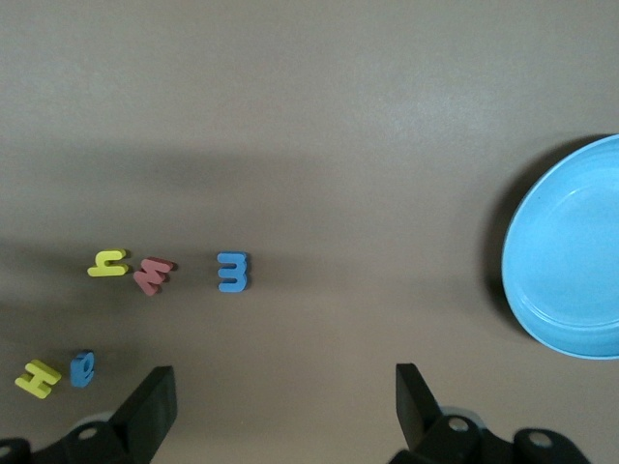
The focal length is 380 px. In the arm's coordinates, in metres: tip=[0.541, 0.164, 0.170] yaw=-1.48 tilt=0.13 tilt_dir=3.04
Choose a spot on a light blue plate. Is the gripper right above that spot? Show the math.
Light blue plate: pixel (562, 241)
Where the gripper would land: (301, 253)
Gap right in the image ≈ 0.228 m
Gap up in the image ≈ 0.010 m
Image right, in the arm's axes = (cos(yaw), sin(yaw)) = (cos(-1.48), sin(-1.48)) = (0.091, -0.996)
Image up, in the arm's axes = (-sin(yaw), cos(yaw)) = (0.996, 0.091)
Move = gap right × image right + gap up × image up = 0.228 × (0.091, -0.996) + 0.010 × (0.996, 0.091) = (0.031, -0.226) m
New position = tip + move = (0.541, 0.164) + (0.031, -0.226) = (0.572, -0.062) m
Distance to move = √(0.031² + (-0.226)²) = 0.228 m
Lined up (within 0.02 m)? 0.228 ≥ 0.02, so no
